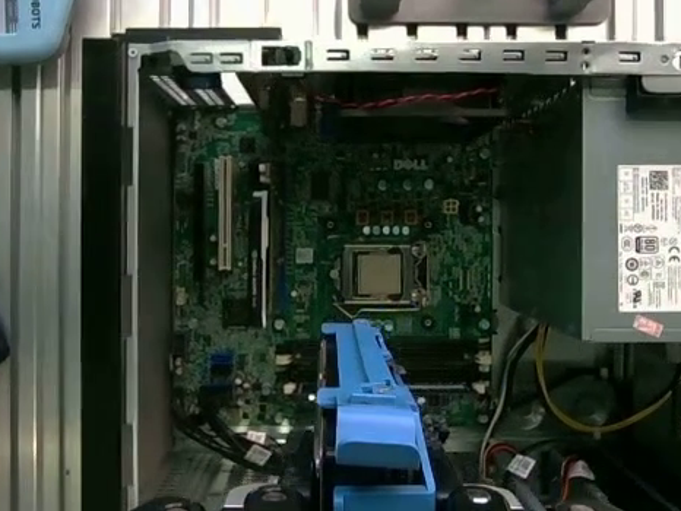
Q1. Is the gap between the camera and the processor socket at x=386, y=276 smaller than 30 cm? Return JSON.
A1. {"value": false}

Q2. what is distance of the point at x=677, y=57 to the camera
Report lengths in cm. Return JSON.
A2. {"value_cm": 28.9}

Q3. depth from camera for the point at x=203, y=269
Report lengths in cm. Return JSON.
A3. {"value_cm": 43.9}

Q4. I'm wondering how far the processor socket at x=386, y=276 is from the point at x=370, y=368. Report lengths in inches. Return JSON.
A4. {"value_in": 10.6}

